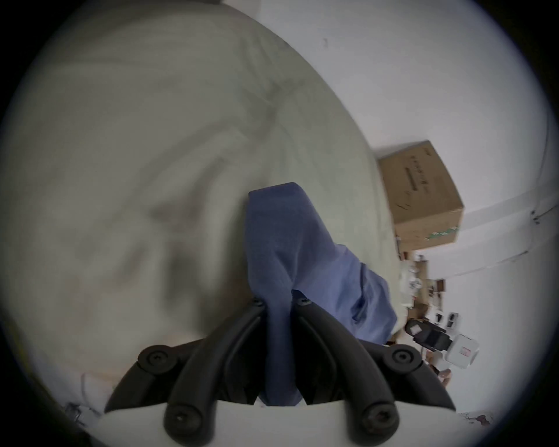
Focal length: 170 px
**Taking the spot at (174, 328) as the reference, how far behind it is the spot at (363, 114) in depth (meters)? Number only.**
0.750

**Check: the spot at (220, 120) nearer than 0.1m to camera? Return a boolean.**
false

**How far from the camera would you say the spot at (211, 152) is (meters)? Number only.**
0.134

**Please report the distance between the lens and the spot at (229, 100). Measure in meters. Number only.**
0.162

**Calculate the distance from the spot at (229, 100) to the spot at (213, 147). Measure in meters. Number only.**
0.085

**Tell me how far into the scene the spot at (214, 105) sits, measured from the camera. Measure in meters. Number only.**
0.145

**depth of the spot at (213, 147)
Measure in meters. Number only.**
0.137

